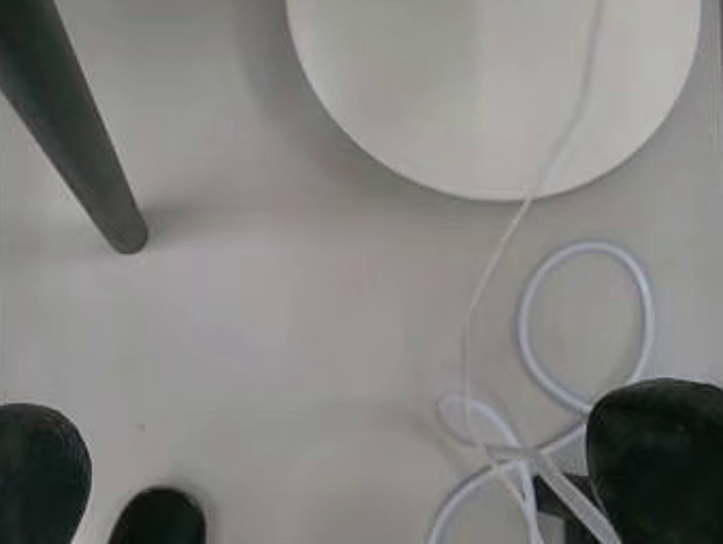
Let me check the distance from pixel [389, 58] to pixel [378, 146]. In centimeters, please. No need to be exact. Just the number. 7
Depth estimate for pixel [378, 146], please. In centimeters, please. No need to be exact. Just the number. 65
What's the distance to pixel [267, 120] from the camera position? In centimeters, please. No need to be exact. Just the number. 67
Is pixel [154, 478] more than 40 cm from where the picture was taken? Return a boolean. true
